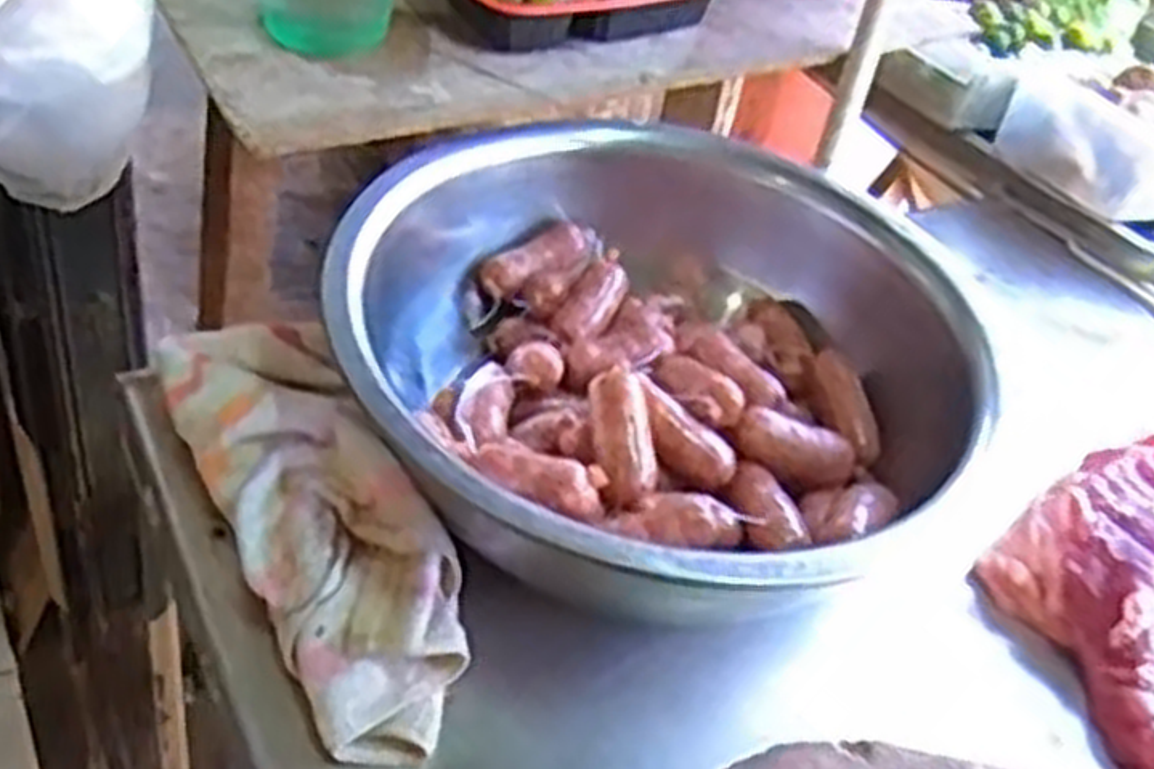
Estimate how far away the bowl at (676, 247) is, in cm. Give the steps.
Endpoints: (338, 368), (996, 368)
Physical size ≈ 37.9 cm
Size in pixels = 996 − 338 = 658 px
Focal length ≈ 1250 px
Distance = focal length × physical size / size in pixels = 1250 × 37.9 / 658 = 72.0 cm
